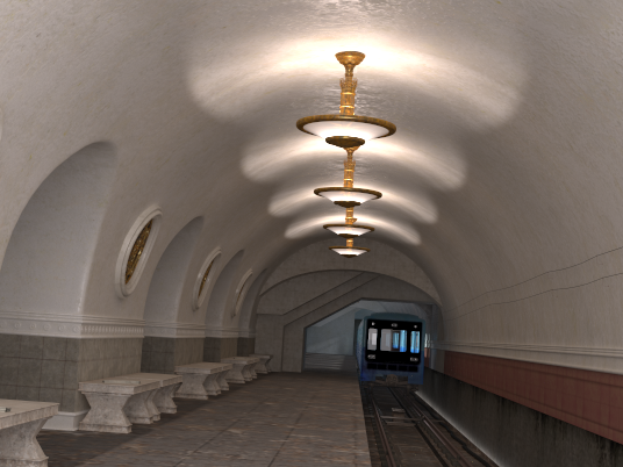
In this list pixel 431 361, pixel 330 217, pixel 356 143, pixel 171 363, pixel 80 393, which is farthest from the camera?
pixel 431 361

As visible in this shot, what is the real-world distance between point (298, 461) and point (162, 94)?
366 cm

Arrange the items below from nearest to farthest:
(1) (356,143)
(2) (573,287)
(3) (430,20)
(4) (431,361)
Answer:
(3) (430,20), (1) (356,143), (2) (573,287), (4) (431,361)

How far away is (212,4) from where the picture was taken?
325 inches

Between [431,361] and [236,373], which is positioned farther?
[431,361]

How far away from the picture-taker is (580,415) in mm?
12114

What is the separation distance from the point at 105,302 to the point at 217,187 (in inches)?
139

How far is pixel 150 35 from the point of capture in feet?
27.0

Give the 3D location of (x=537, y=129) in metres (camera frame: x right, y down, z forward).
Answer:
(2.24, -1.03, 10.30)

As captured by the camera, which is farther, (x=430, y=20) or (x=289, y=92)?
(x=289, y=92)

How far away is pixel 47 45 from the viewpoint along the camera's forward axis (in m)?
7.07

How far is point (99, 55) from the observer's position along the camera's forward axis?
7895 millimetres

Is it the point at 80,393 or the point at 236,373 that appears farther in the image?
the point at 236,373

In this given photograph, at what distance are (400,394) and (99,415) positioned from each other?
100 feet

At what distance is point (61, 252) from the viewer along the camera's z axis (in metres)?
11.0

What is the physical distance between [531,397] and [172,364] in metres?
5.73

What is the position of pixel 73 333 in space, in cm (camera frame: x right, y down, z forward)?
(-254, 107, 1093)

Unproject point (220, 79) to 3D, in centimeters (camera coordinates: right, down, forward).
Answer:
(-92, -155, 1031)

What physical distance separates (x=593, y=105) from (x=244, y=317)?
21.0 metres

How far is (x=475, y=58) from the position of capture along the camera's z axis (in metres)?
9.52

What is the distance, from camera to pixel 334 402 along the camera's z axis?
1830cm

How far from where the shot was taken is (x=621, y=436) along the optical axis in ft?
33.7

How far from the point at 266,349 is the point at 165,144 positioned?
2028cm
